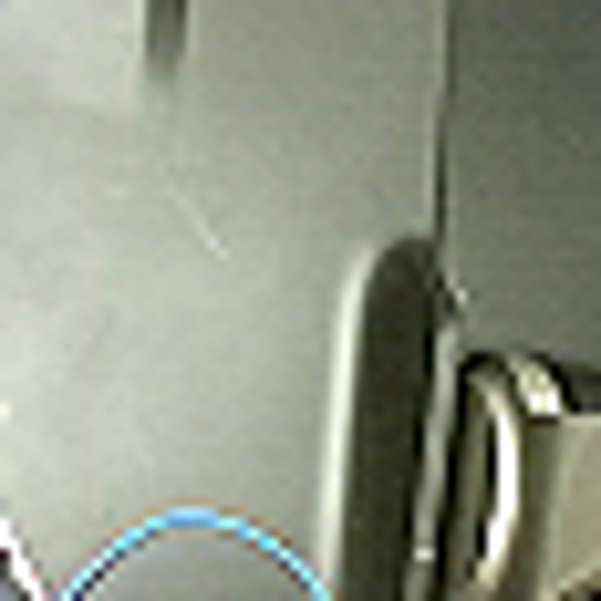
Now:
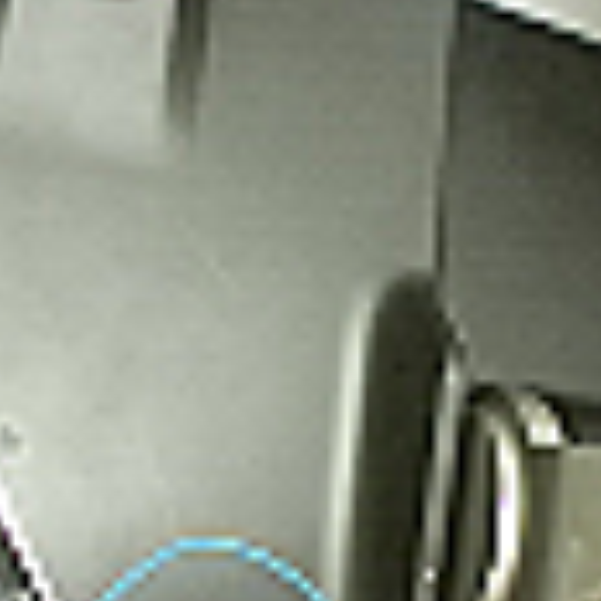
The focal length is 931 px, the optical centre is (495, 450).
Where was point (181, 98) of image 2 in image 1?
[164, 46]
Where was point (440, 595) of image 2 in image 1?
[435, 573]
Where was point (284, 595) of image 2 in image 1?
[274, 572]
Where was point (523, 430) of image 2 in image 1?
[521, 398]
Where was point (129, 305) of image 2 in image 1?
[109, 267]
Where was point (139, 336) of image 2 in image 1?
[120, 300]
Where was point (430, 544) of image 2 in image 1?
[424, 519]
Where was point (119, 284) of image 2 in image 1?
[98, 245]
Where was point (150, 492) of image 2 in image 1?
[131, 463]
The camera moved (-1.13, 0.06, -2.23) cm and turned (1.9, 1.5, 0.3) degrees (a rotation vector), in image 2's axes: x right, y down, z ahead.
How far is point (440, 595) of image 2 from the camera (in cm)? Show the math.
Match in image 1: (435, 573)
Lens distortion: small
Corrected for the turn = (435, 573) rotated by (-1.9, -1.5, -0.3) degrees = (411, 605)
Disparity in x = 411 - 440 = -29 px
Pixels from centre = 411 - 495 = -84 px
Depth = (focal length * move right - pixels from centre * move ahead) / disparity = (931 * (-1.13) - (-84) * (-2.23)) / (-29) = (-1052.03 - 187.32) / (-29) = -1239.35 / (-29) = 42.7 cm
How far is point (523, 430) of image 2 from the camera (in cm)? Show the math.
Match in image 1: (521, 398)
Lens distortion: small
Corrected for the turn = (521, 398) rotated by (-1.9, -1.5, -0.3) degrees = (496, 429)
Disparity in x = 496 - 523 = -27 px
Pixels from centre = 496 - 495 = 1 px
Depth = (focal length * move right - pixels from centre * move ahead) / disparity = (931 * (-1.13) - 1 * (-2.23)) / (-27) = (-1052.03 - (-2.23)) / (-27) = -1049.8 / (-27) = 38.9 cm
